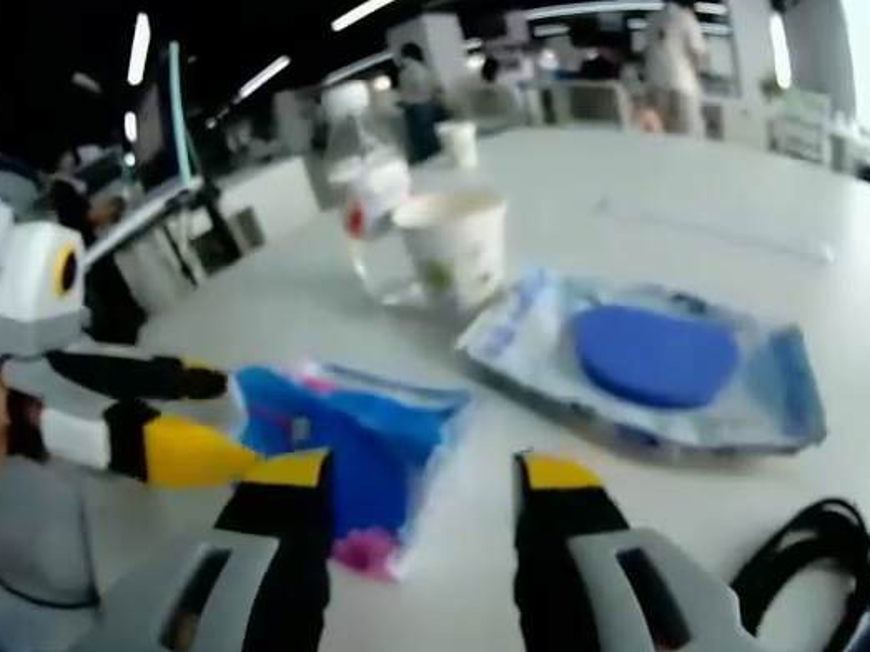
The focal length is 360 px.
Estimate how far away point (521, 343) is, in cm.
20.1
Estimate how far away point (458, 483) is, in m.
0.148
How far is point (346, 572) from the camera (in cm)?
11.8
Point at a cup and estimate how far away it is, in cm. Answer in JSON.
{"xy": [451, 230], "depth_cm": 20.1}
